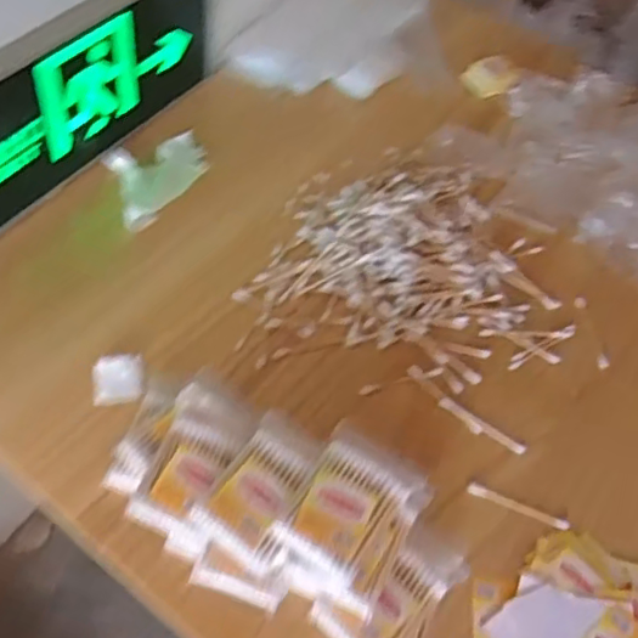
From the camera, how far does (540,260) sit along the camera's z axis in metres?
0.72

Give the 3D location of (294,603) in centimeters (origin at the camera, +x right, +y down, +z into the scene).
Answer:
(-1.7, 18.5, 49.8)

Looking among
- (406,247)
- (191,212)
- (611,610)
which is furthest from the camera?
(191,212)

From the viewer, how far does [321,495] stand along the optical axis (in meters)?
0.46

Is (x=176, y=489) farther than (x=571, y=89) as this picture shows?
No

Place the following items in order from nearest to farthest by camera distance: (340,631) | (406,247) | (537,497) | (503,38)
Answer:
(340,631), (537,497), (406,247), (503,38)

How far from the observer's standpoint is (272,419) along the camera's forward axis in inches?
20.33

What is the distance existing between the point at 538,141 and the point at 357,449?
475mm

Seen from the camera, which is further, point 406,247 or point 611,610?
point 406,247

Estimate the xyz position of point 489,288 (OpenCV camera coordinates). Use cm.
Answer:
(15.2, -2.9, 67.2)

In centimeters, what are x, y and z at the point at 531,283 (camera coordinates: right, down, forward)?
(19.5, -3.4, 69.1)

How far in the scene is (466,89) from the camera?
34.33 inches

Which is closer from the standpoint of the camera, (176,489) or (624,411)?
(176,489)

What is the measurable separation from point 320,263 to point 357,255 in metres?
0.03

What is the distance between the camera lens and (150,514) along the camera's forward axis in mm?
481

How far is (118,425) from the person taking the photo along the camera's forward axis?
557mm

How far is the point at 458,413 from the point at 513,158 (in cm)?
31.8

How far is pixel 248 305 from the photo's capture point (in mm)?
634

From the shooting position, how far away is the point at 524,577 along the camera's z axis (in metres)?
0.53

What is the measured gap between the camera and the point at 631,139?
812mm

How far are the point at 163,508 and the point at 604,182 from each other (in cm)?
55.3

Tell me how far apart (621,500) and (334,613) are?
0.909 ft

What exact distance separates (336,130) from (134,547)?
1.596 feet
